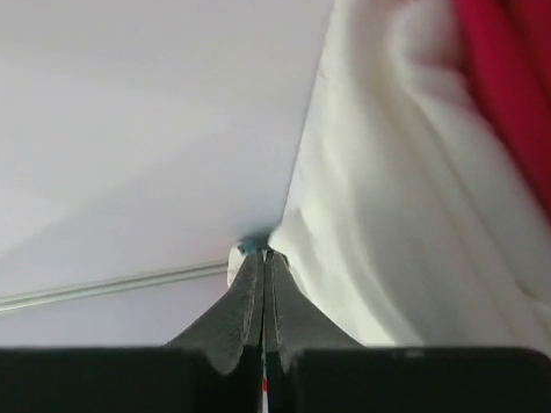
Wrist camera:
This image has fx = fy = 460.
Q: distance between point (190,125) and point (41,24) in m? Reply in plain English.
Close to 0.218 metres.
Point (11,324) or point (175,53): which one is farther away from the camera? Reply in plain English.
Point (11,324), by depth.
How far away does point (164,95) sit from the point where this was shot in m? Reply in plain English.
The camera is 0.502 metres from point (164,95).
